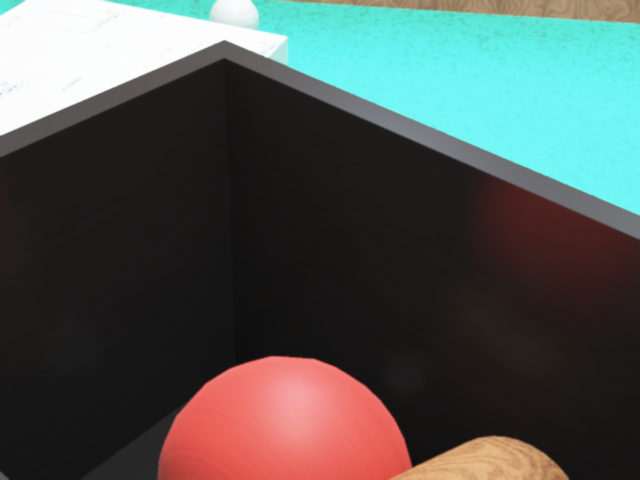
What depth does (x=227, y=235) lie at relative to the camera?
0.421 metres

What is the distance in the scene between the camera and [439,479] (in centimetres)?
23.4

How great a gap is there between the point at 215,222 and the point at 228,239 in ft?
0.049

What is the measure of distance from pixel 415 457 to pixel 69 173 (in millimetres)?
188

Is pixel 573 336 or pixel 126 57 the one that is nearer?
pixel 573 336

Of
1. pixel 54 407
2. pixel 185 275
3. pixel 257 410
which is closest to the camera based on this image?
pixel 257 410

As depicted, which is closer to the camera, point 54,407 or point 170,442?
point 170,442

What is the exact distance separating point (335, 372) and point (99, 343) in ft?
0.439

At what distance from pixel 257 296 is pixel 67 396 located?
95 mm

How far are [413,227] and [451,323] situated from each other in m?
0.040

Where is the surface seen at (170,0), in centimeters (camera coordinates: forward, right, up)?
(84.2, -13.3, 21.3)

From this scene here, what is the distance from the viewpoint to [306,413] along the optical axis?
10.50 inches

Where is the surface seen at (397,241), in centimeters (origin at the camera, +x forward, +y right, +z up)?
(35.2, 2.9, -0.1)

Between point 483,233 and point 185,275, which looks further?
point 185,275

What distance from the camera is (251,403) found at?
0.270 meters

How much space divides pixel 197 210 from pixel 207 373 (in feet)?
0.312

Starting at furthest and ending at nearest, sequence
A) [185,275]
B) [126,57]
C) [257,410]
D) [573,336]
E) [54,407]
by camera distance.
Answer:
[126,57]
[185,275]
[54,407]
[573,336]
[257,410]

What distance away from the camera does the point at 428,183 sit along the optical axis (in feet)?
1.076

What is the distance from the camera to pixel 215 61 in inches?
14.50

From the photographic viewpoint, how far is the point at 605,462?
331 mm

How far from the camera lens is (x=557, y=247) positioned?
303 mm

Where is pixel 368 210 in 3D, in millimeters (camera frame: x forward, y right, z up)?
(355, 18, 11)

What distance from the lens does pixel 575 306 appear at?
1.013 ft
